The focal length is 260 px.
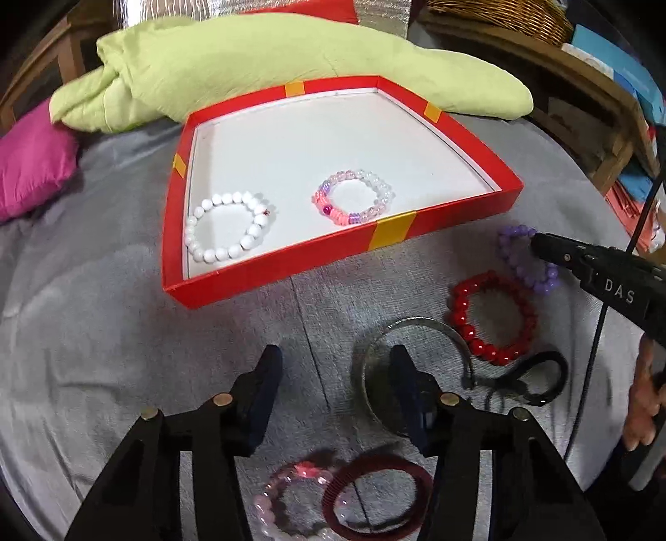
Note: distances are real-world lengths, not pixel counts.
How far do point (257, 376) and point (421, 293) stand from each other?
9.8cm

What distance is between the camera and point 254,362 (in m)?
0.121

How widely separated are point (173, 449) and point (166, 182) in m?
0.244

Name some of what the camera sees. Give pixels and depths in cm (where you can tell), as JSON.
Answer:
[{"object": "purple bead bracelet", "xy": [526, 261]}, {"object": "white bead bracelet", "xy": [227, 227]}, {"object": "pale pink bracelet", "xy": [287, 495]}, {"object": "black clip", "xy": [529, 382], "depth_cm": 11.0}, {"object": "red bead bracelet", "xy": [491, 316]}, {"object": "light green pillow", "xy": [266, 70], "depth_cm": 22.9}]

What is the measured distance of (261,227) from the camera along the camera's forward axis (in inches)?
6.41

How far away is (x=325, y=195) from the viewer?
173mm

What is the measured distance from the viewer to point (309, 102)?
265 millimetres

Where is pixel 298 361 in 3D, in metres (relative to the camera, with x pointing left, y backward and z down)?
(0.017, -0.122, 0.037)

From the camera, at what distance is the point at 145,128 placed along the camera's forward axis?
0.835 feet

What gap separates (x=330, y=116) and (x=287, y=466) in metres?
0.310

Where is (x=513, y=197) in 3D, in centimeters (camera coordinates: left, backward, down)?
(-14.5, -16.0, -7.2)

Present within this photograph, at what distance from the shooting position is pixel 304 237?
16.0 cm

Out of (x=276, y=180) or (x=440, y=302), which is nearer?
(x=440, y=302)

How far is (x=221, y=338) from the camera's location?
0.418ft

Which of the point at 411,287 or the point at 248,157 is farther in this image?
the point at 248,157

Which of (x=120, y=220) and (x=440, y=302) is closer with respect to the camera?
(x=440, y=302)

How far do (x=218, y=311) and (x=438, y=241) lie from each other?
146mm

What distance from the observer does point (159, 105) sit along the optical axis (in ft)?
0.678
